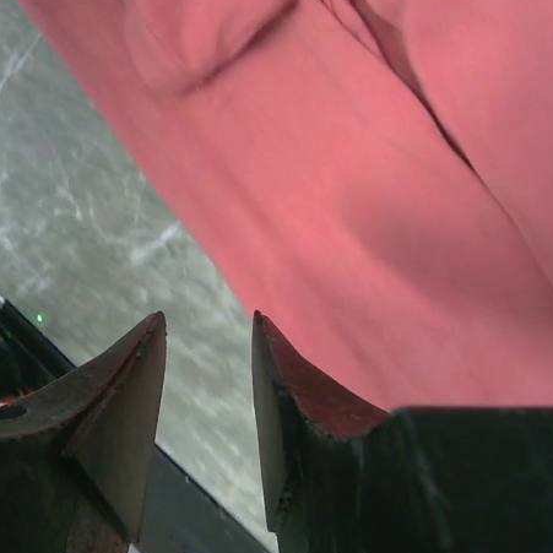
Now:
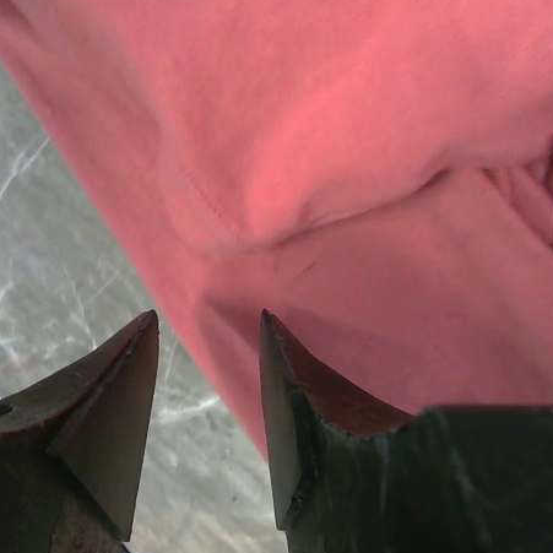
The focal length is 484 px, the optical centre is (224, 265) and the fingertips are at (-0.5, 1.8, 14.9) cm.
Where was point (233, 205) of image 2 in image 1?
[177, 45]
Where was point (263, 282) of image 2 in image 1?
[200, 113]
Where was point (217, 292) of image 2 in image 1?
[169, 127]
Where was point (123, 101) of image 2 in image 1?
out of view
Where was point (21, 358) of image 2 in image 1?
[14, 244]
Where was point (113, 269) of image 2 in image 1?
[92, 138]
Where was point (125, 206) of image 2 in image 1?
[102, 80]
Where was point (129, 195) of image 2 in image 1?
[104, 70]
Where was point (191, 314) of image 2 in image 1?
[152, 151]
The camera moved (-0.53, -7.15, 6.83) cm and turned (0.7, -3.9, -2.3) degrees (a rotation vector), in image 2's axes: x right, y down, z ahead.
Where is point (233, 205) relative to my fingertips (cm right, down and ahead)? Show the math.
Same point in image 1: (177, 45)
Lens distortion: small
Corrected for the turn = (177, 45) rotated by (-0.7, 3.9, 2.3) degrees = (219, 52)
Disparity in y = 52 − 205 = -153 px
Pixels from centre = 52 − 265 = -213 px
Depth = (focal length × move down − pixels from centre × move ahead) ÷ disparity = (484 × (-7.15) − (-213) × 6.83) ÷ (-153) = (-3460.6 − (-1454.79)) ÷ (-153) = -2005.81 ÷ (-153) = 13.1 cm
Right of the camera = (x − centre x) × depth ÷ focal length = (233 − 224) × 13.1 ÷ 484 = 0.2 cm
Down from the camera = (y − centre y) × depth ÷ focal length = (205 − 265) × 13.1 ÷ 484 = -1.6 cm
From the fingertips = (right, down, depth) − fingertips = (0.2, -1.6, 13.1) − (-0.5, 1.8, 14.9) = (0.7, -3.4, -1.8) cm
Between the fingers? no
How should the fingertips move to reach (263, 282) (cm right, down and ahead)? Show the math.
Same point in image 1: (200, 113)
Lens distortion: small
Corrected for the turn = (200, 113) rotated by (-0.7, 3.9, 2.3) degrees = (239, 119)
Disparity in y = 119 − 282 = -163 px
Pixels from centre = 119 − 265 = -146 px
Depth = (focal length × move down − pixels from centre × move ahead) ÷ disparity = (484 × (-7.15) − (-146) × 6.83) ÷ (-163) = (-3460.6 − (-997.18)) ÷ (-163) = -2463.42 ÷ (-163) = 15.1 cm
Right of the camera = (x − centre x) × depth ÷ focal length = (263 − 224) × 15.1 ÷ 484 = 1.2 cm
Down from the camera = (y − centre y) × depth ÷ focal length = (282 − 265) × 15.1 ÷ 484 = 0.5 cm
From the fingertips = (right, down, depth) − fingertips = (1.2, 0.5, 15.1) − (-0.5, 1.8, 14.9) = (1.7, -1.3, 0.2) cm
Between the fingers? maybe
